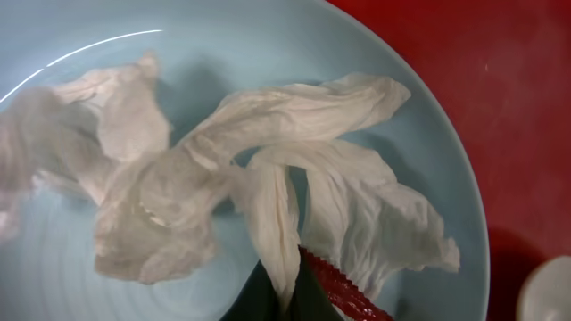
Operator: Estimate, in the real 3D scene, the distance from pixel column 218, row 147 to the crumpled red-and-white wrapper at column 268, row 179. Reply in plain English.
Robot: A string stretched from pixel column 218, row 147 to the crumpled red-and-white wrapper at column 268, row 179 would measure 19 mm.
Operator: Let me know the depth of the crumpled red-and-white wrapper at column 268, row 179. Reply in plain English.
Robot: The scene depth at the crumpled red-and-white wrapper at column 268, row 179 is 90 mm.
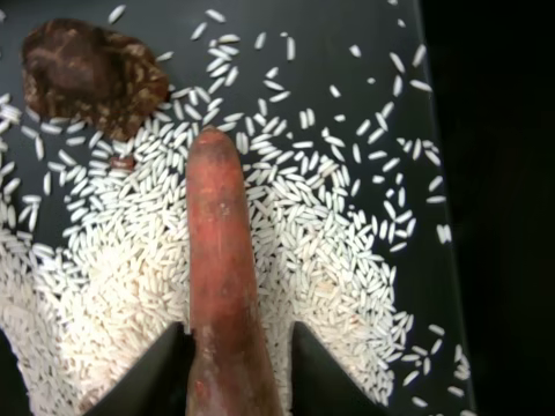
Operator: Estimate, in the real 3D scene, the distance from the white rice at column 120, row 272 to the orange-brown carrot stick at column 221, row 242. Reply in plain English.
Robot: A string stretched from the white rice at column 120, row 272 to the orange-brown carrot stick at column 221, row 242 would measure 45 mm.
Operator: Let me know the depth of the orange-brown carrot stick at column 221, row 242. Reply in plain English.
Robot: The scene depth at the orange-brown carrot stick at column 221, row 242 is 110 mm.
